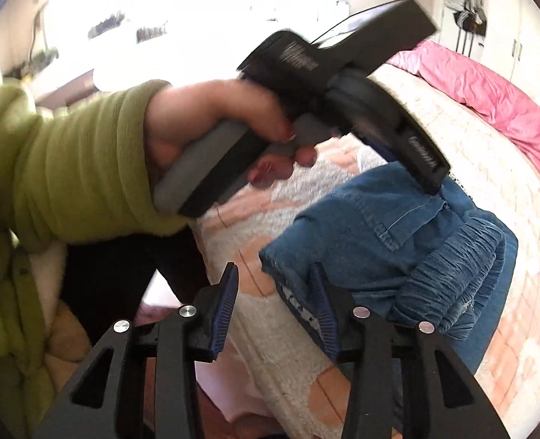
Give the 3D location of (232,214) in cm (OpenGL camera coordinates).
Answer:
(-3.8, 0.5, -22.8)

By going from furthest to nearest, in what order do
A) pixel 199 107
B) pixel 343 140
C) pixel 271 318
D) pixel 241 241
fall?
1. pixel 343 140
2. pixel 241 241
3. pixel 271 318
4. pixel 199 107

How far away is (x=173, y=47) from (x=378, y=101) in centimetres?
150.8

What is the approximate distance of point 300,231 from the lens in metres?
0.15

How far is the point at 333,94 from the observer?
0.316 feet

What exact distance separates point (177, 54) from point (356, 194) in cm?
145.3

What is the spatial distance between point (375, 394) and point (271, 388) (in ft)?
0.41

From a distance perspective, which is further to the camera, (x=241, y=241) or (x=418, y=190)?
(x=241, y=241)

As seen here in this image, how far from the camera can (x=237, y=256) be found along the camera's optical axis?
0.666 feet

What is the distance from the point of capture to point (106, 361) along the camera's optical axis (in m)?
0.05

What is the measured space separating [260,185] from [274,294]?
0.283 ft

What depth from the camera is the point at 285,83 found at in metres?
0.10

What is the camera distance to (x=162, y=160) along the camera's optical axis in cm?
13.5

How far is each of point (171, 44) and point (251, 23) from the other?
52.4cm

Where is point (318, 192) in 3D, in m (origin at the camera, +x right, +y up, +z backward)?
(0.049, 0.027, -0.223)

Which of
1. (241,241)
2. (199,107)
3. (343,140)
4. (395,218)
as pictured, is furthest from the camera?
(343,140)

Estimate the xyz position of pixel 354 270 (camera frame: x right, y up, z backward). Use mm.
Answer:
(55, -34, -138)

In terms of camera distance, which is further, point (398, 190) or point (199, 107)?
point (398, 190)

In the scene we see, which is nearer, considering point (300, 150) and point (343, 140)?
point (300, 150)

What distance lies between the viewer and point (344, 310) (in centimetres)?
8.0

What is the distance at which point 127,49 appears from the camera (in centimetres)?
91.6

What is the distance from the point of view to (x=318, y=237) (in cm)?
14.9
